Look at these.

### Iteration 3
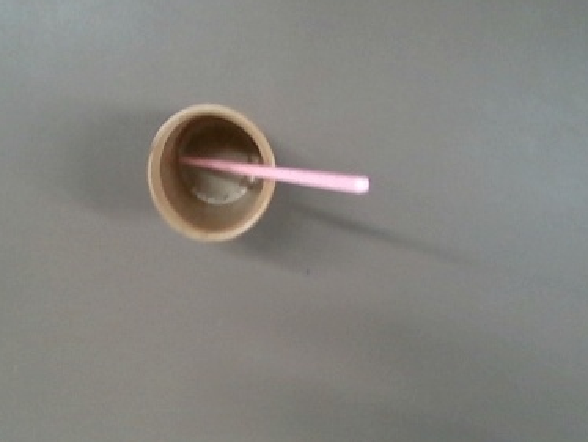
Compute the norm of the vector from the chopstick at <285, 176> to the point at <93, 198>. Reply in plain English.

A string stretched from the chopstick at <285, 176> to the point at <93, 198> would measure 22 centimetres.

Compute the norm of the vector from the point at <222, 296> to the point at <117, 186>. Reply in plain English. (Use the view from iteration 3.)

Going straight from the point at <222, 296> to the point at <117, 186> covers 13 centimetres.

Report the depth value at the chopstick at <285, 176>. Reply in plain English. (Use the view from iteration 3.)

The camera is separated from the chopstick at <285, 176> by 35 centimetres.


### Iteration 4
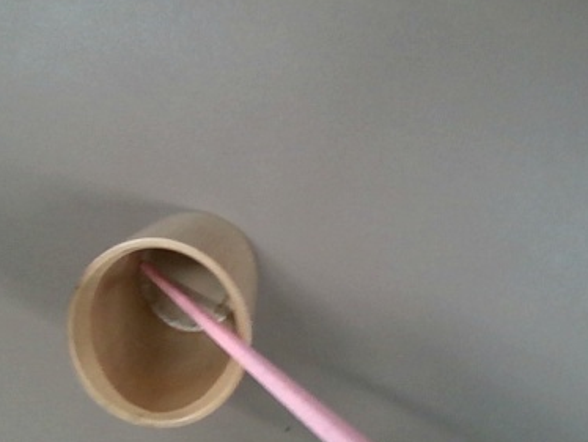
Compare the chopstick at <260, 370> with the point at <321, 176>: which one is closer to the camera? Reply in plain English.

The chopstick at <260, 370> and the point at <321, 176> differ in depth, and the closer of them is the chopstick at <260, 370>.

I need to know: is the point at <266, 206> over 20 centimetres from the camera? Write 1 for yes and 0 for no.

1


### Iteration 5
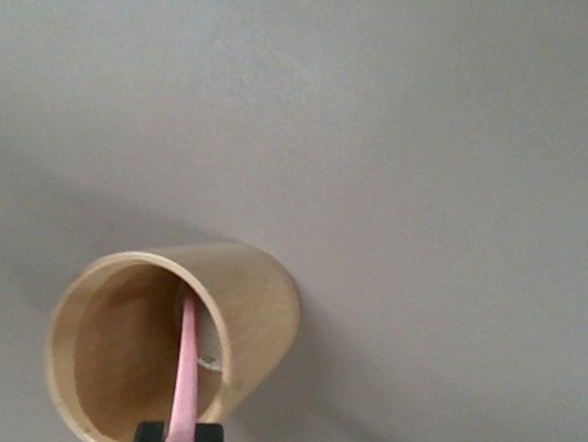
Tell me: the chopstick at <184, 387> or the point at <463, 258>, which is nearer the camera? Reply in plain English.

Comparing the chopstick at <184, 387> and the point at <463, 258>, the smaller distance from the camera belongs to the chopstick at <184, 387>.

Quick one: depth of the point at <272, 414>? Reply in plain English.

In camera coordinates, the point at <272, 414> has a depth of 35 centimetres.

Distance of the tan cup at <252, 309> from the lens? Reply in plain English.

The picture puts the tan cup at <252, 309> at a depth of 28 centimetres.

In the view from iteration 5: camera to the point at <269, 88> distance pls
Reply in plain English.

In camera coordinates, the point at <269, 88> has a depth of 35 centimetres.

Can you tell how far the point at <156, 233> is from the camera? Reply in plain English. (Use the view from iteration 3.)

The distance from the camera to the point at <156, 233> is 50 centimetres.

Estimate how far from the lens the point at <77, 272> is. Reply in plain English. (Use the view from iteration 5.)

The point at <77, 272> sits 37 centimetres from the camera.

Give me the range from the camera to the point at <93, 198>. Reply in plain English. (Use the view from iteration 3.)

The camera sees the point at <93, 198> at a depth of 49 centimetres.

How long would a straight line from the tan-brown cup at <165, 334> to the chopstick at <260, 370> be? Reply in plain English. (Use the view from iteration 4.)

The direct distance between the tan-brown cup at <165, 334> and the chopstick at <260, 370> works out to 14 centimetres.

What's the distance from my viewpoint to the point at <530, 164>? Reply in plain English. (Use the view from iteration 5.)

The distance from the camera to the point at <530, 164> comes out to 32 centimetres.

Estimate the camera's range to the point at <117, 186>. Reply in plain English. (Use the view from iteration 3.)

The point at <117, 186> lies at roughly 49 centimetres from the camera.

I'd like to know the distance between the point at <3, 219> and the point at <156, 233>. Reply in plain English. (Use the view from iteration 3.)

The direct distance between the point at <3, 219> and the point at <156, 233> works out to 13 centimetres.

